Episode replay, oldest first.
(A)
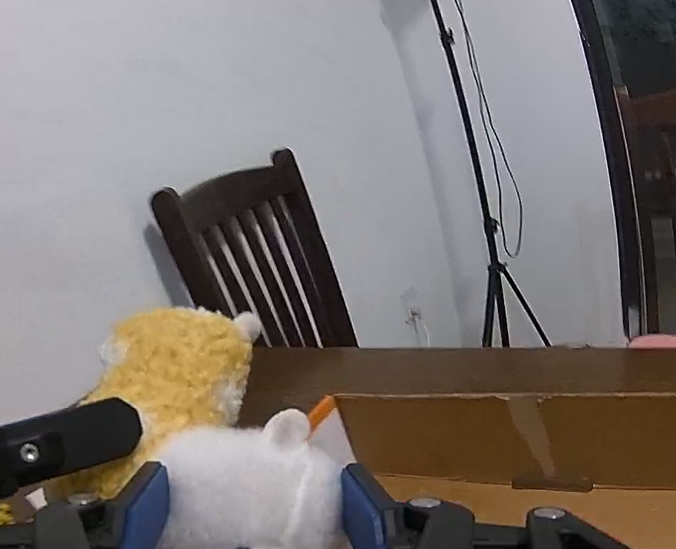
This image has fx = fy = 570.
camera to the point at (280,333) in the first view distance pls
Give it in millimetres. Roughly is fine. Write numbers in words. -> One thousand thirty-three millimetres
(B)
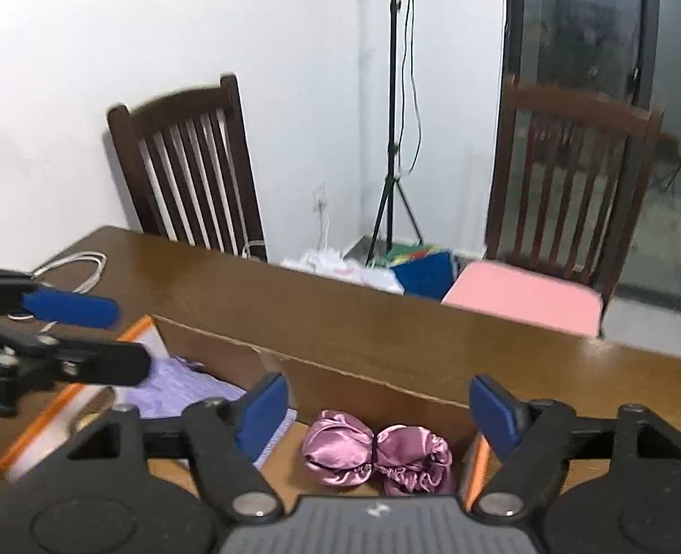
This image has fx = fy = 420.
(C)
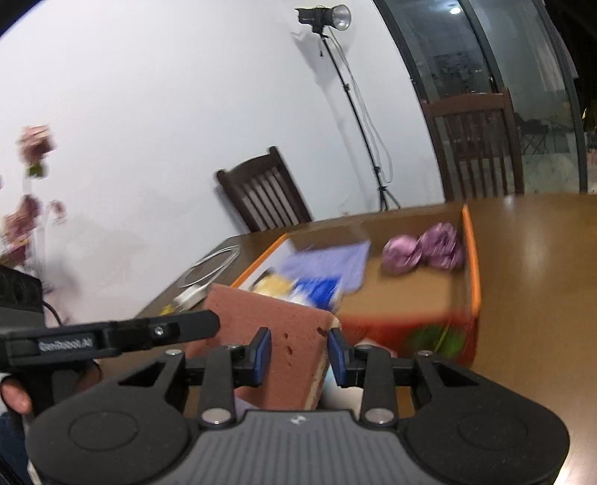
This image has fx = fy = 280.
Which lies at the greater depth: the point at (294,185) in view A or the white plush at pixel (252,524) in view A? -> The point at (294,185) in view A
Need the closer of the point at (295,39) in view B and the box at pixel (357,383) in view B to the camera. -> The box at pixel (357,383) in view B
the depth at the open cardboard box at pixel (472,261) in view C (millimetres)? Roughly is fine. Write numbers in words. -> Two hundred thirty-six millimetres
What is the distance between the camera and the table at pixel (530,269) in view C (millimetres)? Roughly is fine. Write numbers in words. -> Two hundred seventy-three millimetres
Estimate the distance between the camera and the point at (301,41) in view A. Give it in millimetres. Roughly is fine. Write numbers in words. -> One thousand three hundred eight millimetres
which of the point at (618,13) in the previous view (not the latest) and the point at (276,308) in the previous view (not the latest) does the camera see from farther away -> The point at (618,13) in the previous view (not the latest)
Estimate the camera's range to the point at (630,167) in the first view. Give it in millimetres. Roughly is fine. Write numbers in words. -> Nine hundred ninety-nine millimetres
